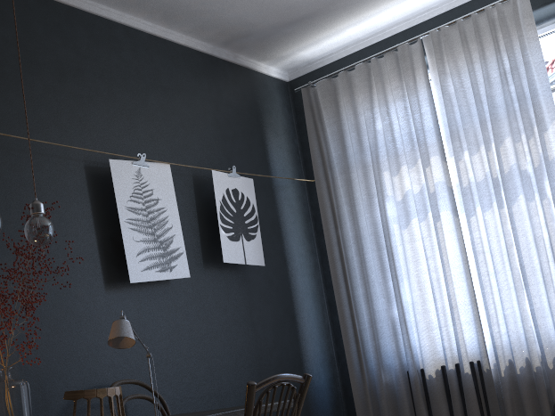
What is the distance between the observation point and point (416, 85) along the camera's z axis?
5147 mm

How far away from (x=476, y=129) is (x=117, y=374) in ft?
8.44

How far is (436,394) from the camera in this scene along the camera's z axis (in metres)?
4.84

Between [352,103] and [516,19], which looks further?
[352,103]

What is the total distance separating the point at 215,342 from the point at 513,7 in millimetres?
2581

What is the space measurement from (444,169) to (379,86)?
72 centimetres

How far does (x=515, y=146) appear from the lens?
468cm

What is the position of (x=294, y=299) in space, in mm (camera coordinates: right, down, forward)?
(112, 613, 5272)

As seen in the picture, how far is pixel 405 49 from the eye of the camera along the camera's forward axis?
16.9ft

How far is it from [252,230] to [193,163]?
552mm

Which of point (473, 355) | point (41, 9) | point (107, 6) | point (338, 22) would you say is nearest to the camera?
point (41, 9)

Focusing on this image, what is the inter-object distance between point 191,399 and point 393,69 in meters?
2.48

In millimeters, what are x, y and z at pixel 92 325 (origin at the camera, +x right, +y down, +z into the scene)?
(-911, 577, 3805)

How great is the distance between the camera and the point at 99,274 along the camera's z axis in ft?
12.9

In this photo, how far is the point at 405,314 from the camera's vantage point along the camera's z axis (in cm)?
505

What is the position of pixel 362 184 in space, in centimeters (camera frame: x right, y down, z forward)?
(55, -15, 527)

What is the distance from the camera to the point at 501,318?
184 inches

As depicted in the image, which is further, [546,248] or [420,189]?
[420,189]

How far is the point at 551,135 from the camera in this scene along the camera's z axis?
459 cm

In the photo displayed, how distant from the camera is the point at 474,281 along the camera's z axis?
477cm

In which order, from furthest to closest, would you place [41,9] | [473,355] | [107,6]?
[473,355]
[107,6]
[41,9]

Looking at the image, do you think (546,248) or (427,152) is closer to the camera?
(546,248)

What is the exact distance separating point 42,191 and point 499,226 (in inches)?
103
